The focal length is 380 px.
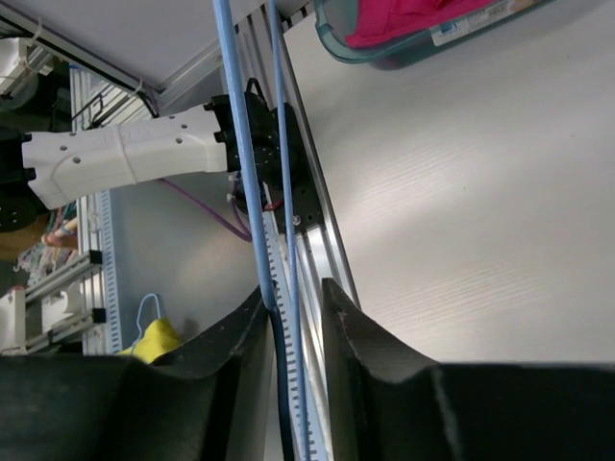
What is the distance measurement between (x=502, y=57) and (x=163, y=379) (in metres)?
0.50

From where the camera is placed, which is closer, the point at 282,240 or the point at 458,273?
the point at 458,273

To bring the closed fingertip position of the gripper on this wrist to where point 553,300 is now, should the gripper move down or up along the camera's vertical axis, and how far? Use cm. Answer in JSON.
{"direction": "down", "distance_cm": 4.4}

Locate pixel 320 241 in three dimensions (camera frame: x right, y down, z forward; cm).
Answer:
(1.7, 1.1, 50.5)

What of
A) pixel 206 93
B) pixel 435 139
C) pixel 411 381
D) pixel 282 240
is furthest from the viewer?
pixel 206 93

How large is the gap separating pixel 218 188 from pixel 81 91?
577mm

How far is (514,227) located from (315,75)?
348mm

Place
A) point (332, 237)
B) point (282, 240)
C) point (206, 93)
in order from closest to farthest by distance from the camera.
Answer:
point (332, 237)
point (282, 240)
point (206, 93)

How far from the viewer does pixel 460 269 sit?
0.41 metres

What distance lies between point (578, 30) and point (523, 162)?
14.6 cm

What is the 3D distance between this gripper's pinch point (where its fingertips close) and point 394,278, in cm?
31.7

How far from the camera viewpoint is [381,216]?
1.530ft

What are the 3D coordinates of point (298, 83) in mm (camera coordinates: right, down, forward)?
(-14, -229, 572)

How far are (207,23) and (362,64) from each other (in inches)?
12.05

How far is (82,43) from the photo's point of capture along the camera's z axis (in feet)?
2.02

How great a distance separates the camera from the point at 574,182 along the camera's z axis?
366 millimetres

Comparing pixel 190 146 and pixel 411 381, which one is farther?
pixel 190 146

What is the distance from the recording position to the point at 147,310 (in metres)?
0.66

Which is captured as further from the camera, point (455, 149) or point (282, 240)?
point (282, 240)

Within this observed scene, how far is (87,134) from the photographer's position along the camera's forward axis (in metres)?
0.38

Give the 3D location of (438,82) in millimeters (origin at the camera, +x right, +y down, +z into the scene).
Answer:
(159, -184, 454)

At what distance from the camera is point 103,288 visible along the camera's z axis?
0.74m

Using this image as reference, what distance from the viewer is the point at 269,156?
446 mm

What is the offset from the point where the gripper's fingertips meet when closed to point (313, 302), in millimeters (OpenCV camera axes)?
(12, 70, 347)

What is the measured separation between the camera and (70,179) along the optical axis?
374mm

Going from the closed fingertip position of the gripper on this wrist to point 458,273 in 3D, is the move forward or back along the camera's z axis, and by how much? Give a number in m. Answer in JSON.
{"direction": "forward", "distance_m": 0.260}

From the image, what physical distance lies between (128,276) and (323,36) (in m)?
0.55
